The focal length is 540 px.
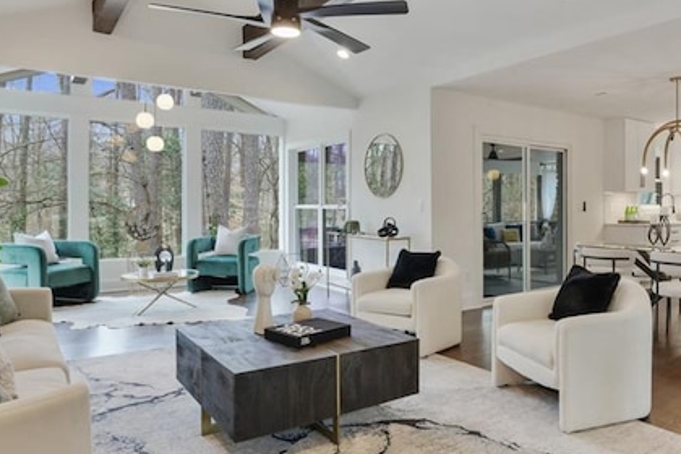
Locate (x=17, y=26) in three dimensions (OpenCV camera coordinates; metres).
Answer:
(-2.86, -1.80, 5.14)

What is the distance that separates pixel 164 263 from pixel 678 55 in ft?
19.2

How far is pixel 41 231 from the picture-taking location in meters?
7.52

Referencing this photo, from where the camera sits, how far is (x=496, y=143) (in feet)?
21.2

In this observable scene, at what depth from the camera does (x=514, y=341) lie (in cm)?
332

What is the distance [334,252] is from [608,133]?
438cm

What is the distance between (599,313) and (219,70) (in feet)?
15.9

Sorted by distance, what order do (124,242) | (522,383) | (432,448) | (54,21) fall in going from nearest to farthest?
(432,448), (522,383), (54,21), (124,242)

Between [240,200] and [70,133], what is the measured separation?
2.48 meters

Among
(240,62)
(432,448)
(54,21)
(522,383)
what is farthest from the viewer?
(240,62)

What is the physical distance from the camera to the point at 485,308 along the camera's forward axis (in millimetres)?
6148

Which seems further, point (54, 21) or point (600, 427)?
point (54, 21)

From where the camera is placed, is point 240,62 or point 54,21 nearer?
point 54,21

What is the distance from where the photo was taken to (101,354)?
15.3ft

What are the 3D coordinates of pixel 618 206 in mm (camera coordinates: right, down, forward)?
(4148, -299, 7694)

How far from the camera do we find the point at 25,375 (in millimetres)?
2667

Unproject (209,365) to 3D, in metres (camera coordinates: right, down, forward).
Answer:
(-0.63, 0.68, 2.84)

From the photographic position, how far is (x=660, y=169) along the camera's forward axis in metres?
7.74

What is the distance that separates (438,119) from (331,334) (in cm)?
360

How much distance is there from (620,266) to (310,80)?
421 centimetres

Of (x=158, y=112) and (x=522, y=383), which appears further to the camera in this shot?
(x=158, y=112)

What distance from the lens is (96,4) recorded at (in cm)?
509

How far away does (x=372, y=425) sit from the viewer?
9.94 ft
